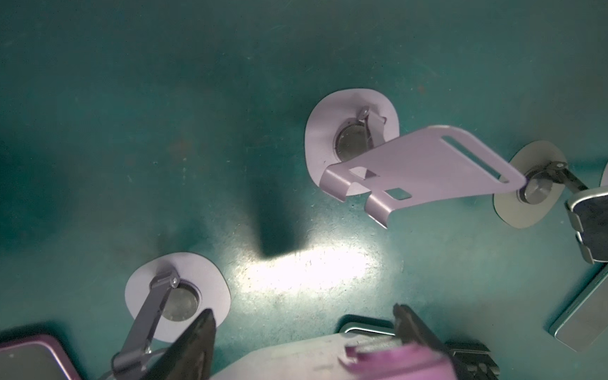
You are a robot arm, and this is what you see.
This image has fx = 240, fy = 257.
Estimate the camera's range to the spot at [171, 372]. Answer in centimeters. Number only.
6.3
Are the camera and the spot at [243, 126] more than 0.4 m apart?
No.
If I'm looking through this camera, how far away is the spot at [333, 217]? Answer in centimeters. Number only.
21.3
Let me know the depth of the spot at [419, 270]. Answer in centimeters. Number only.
24.8
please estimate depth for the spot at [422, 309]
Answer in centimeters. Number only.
26.4
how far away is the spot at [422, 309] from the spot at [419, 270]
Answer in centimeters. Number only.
5.0
